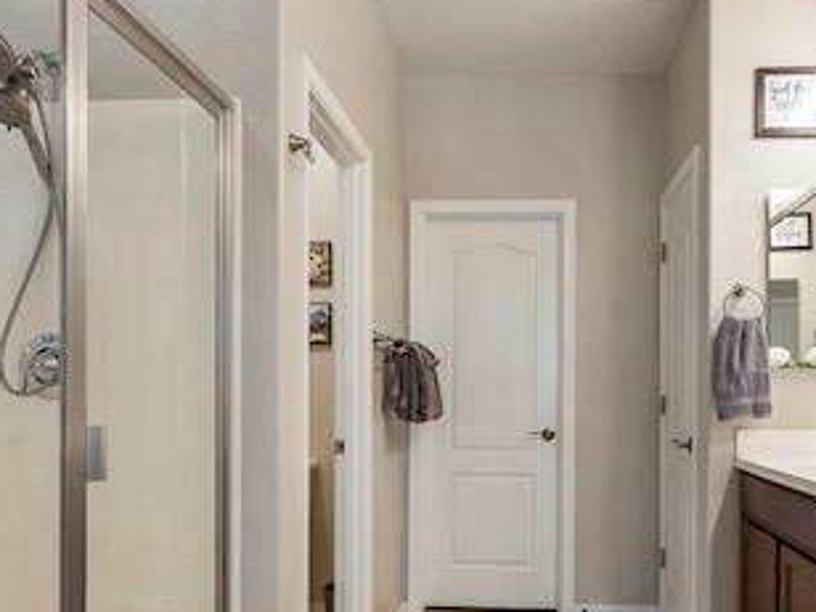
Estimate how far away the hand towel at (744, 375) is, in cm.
251.2
